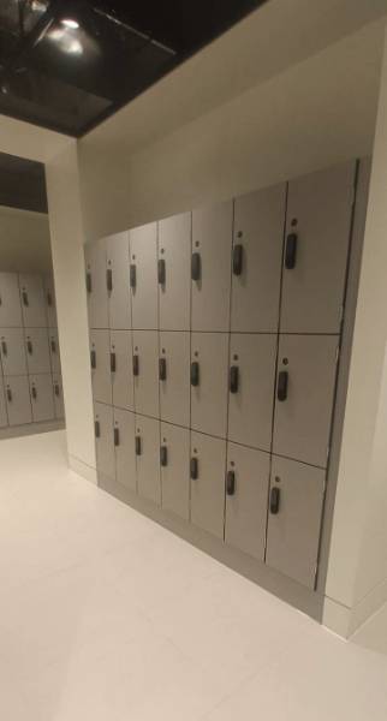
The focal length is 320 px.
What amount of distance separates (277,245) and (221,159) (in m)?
0.99

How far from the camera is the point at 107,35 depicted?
165cm

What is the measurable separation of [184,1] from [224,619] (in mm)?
2914

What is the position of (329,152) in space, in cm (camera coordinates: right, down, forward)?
(70, -107, 165)

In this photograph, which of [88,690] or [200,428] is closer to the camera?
[88,690]

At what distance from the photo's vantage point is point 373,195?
1.20m

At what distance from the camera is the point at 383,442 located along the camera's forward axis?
1351 millimetres

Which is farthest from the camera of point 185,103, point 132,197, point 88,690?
point 132,197

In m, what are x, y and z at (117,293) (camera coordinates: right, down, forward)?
(-0.58, -0.50, 2.42)

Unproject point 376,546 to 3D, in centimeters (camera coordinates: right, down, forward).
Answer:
(85, 86, 149)

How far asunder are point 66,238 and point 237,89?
1.69 m

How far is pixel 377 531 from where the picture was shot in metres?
1.47

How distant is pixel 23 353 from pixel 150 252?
2964mm

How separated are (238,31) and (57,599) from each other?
2947 mm

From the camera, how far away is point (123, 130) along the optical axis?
232cm

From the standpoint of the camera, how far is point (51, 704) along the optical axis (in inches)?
48.2

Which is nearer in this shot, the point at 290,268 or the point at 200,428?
the point at 290,268

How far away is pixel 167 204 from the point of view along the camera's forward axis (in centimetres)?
250

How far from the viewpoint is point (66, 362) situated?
311 centimetres

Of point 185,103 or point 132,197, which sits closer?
point 185,103

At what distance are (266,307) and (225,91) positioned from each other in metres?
1.38

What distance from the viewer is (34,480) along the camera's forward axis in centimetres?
311

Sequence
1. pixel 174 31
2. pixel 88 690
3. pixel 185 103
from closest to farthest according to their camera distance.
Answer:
1. pixel 88 690
2. pixel 174 31
3. pixel 185 103
